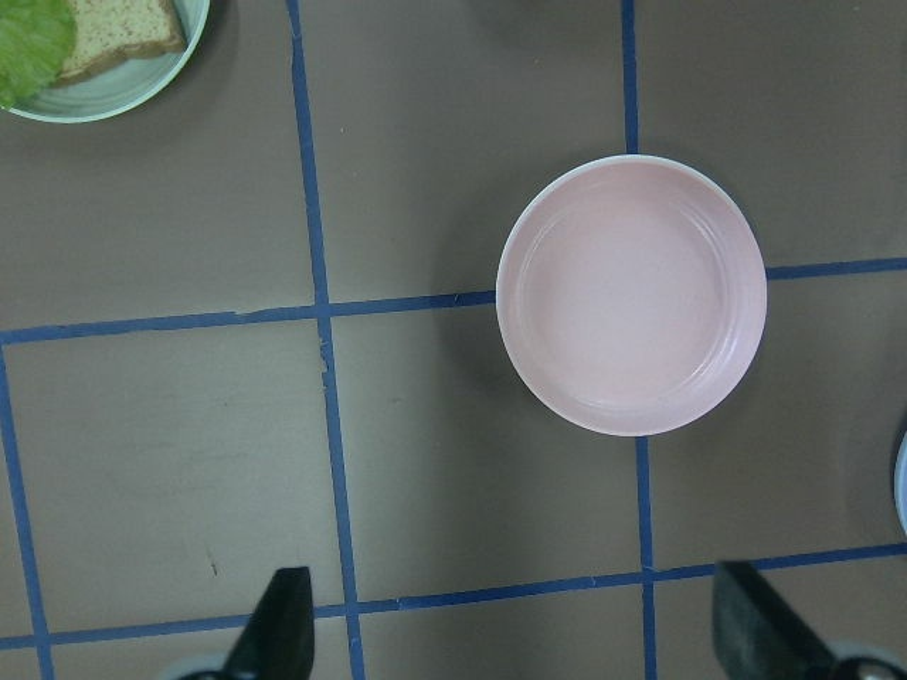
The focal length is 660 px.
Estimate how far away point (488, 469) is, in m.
0.525
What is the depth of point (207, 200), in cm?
48.5
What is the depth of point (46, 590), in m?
0.513
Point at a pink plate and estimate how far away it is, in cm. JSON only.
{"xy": [631, 275], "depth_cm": 50.8}
